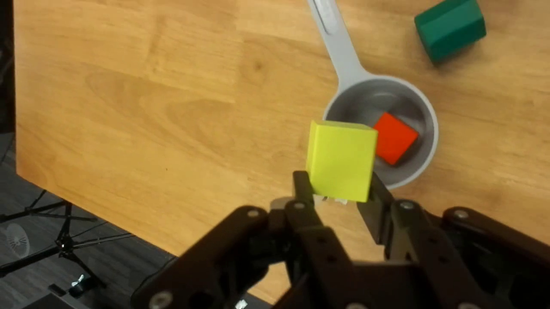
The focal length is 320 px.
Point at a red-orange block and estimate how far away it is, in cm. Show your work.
Location: (398, 135)
Edge pixels: (374, 126), (406, 150)
Apparent span = sqrt((406 - 374)^2 + (150 - 126)^2) = 40 px
Real span: about 3.2 cm
Depth = focal length * real span / apparent span = 320 * 3.2 / 40 = 25.6 cm
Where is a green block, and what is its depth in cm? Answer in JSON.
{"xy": [451, 22], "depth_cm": 22.6}
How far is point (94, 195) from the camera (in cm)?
47.4
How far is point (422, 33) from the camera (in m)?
0.237
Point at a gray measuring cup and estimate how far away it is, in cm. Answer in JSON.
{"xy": [371, 95], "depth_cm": 28.2}
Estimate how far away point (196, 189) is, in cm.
39.5
